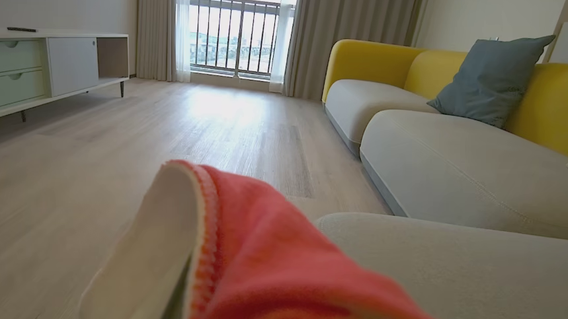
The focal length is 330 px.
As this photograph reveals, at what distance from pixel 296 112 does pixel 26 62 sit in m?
1.91

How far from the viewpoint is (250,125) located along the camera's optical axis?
2.24 metres

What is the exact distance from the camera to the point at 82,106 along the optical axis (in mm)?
2149

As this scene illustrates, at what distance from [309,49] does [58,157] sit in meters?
2.69

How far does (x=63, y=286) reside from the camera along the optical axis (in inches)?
29.08

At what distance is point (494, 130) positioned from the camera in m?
1.36

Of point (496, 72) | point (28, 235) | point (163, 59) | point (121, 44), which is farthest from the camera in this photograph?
point (163, 59)

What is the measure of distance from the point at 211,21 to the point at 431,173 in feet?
10.33

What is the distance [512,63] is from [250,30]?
266.7cm

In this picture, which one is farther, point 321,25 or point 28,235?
point 321,25

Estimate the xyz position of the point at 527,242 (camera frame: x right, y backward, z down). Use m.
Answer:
(0.370, -0.550, 0.125)

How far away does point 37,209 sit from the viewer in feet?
3.27

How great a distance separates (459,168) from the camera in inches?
37.43

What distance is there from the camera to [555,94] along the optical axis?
1318mm

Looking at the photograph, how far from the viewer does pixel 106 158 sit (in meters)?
1.43

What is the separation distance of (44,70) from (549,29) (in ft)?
8.61

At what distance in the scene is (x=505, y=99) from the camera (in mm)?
1470

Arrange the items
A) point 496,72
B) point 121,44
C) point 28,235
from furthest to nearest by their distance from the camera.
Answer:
point 121,44, point 496,72, point 28,235

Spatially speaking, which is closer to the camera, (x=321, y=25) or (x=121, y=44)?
(x=121, y=44)

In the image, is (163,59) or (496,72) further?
(163,59)

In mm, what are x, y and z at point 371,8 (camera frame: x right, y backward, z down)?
(864, -3323, -1508)

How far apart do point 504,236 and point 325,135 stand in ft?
5.65

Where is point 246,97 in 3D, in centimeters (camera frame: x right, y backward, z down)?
(-36.2, -312.1, -59.5)
